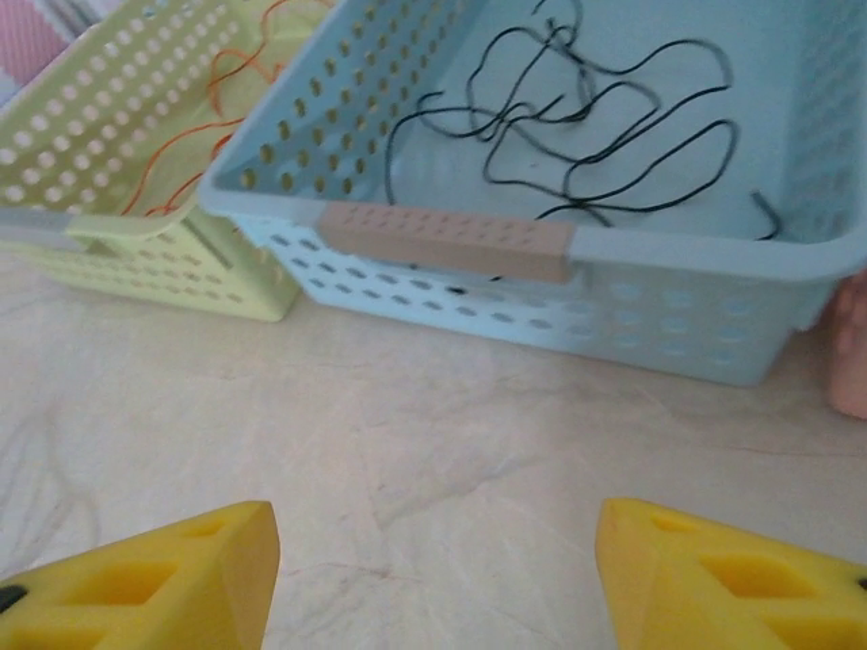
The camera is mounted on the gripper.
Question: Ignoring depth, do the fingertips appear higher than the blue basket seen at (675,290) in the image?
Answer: no

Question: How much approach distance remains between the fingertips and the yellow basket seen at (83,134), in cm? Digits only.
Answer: 30.0

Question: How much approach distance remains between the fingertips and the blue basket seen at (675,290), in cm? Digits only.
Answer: 6.2

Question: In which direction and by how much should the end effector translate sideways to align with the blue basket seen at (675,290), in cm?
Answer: right by 6.4

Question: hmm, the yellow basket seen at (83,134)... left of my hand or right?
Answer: left

